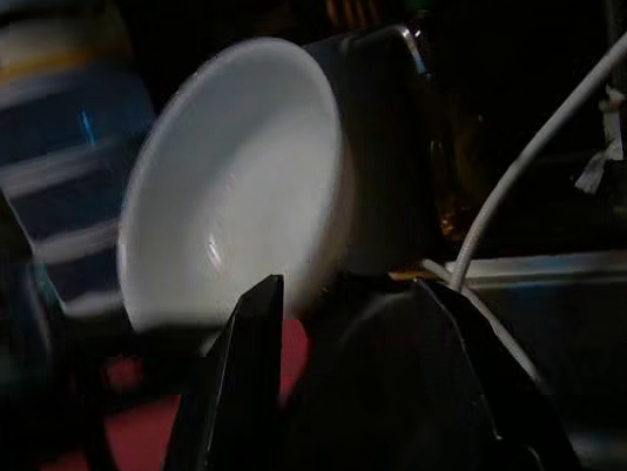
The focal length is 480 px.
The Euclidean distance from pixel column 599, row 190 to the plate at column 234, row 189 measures 35.6 cm.
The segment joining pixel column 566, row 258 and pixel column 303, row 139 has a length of 31.3 cm.
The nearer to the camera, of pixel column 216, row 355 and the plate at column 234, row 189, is pixel column 216, row 355.
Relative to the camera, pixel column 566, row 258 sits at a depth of 42.8 cm.
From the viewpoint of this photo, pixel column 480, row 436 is 6.8 cm away.
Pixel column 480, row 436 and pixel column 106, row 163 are 62.1 cm apart.
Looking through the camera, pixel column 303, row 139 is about 23.1 cm away.
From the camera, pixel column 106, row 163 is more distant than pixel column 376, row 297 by 10.0 cm.
